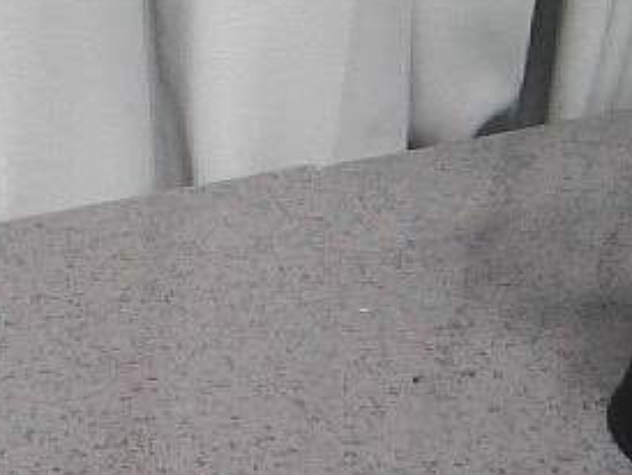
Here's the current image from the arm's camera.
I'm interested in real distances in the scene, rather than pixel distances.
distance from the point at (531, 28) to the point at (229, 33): 22 centimetres
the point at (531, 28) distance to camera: 70 centimetres
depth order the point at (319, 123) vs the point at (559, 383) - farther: the point at (319, 123)
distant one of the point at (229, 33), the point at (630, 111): the point at (630, 111)
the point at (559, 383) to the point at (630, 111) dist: 27 centimetres
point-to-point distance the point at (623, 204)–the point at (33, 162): 30 centimetres
